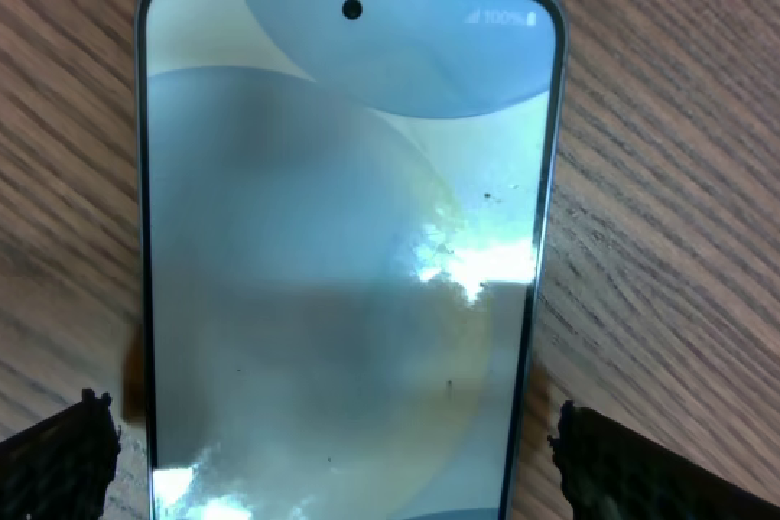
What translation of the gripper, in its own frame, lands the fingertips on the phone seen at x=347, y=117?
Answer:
0 centimeters right, 6 centimeters up, 2 centimeters forward
